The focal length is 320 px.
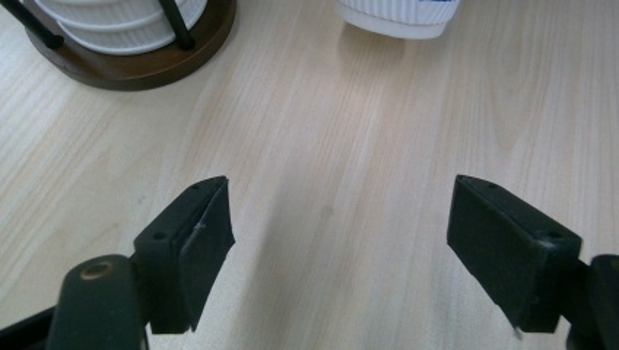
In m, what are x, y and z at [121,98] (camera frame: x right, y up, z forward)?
(-0.096, 0.039, 0.160)

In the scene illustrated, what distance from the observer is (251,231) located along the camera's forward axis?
0.143m

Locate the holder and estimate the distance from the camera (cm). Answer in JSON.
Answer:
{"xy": [132, 66], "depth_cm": 15.4}

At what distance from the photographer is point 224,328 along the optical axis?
5.08 inches

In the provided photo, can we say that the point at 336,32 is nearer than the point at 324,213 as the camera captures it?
No

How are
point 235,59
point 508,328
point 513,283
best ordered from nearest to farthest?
1. point 513,283
2. point 508,328
3. point 235,59

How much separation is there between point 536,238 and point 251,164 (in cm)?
11.9

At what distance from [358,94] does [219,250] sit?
11.5cm

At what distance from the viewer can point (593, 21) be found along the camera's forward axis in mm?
201

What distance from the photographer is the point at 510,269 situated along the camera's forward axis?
66 mm

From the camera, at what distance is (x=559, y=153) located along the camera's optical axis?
0.166 m

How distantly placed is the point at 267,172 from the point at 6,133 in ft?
0.413

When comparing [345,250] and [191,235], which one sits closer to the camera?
[191,235]

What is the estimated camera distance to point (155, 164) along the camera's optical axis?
0.150 meters

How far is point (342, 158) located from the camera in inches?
6.20

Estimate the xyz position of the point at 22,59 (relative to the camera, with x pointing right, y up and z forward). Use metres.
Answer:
(-0.150, 0.061, 0.164)

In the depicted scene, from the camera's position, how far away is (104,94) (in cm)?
16.1

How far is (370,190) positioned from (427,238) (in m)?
0.034
